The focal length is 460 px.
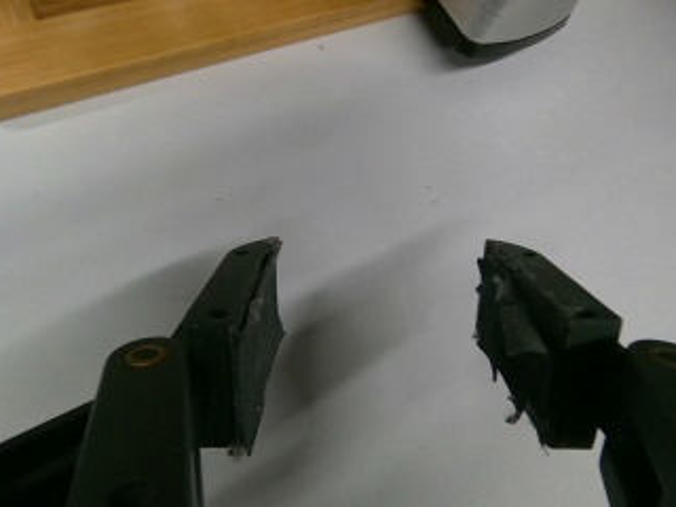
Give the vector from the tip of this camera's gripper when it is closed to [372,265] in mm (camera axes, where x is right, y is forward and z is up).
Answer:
(0, 22, 4)

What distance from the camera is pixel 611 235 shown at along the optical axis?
158mm

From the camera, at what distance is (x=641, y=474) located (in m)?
0.061

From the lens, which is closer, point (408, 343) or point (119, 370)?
point (119, 370)

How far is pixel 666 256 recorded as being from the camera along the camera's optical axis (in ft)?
0.527

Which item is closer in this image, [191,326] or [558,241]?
[191,326]

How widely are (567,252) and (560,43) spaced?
0.289ft

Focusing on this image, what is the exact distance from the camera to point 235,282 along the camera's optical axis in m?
0.082

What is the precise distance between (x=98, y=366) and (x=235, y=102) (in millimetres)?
84

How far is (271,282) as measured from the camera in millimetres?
92

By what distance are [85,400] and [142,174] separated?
6.1 centimetres

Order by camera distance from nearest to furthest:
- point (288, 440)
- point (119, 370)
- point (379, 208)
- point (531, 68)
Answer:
point (119, 370)
point (288, 440)
point (379, 208)
point (531, 68)

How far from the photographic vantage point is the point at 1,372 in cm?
10.8

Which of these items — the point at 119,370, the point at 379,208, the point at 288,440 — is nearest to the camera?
the point at 119,370

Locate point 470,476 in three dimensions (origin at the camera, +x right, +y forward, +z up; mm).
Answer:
(36, 124, -61)

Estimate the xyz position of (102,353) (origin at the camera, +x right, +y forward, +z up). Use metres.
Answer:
(-0.058, 0.114, -0.025)

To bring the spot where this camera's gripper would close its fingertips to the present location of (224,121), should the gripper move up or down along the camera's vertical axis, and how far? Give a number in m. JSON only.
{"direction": "up", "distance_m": 0.047}

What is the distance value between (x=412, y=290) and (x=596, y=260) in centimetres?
6.8

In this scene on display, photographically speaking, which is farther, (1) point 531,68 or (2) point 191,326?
(1) point 531,68

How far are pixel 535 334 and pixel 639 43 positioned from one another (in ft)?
0.582

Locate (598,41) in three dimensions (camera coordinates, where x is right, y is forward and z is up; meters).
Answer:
(0.106, 0.184, 0.087)

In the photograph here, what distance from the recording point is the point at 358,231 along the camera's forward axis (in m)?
0.138

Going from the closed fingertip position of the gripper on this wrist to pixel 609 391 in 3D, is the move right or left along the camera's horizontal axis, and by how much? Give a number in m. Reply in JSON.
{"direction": "right", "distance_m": 0.031}

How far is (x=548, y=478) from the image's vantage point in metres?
0.129

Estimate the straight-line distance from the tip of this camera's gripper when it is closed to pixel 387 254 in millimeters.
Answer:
26

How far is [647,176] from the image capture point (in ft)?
0.556
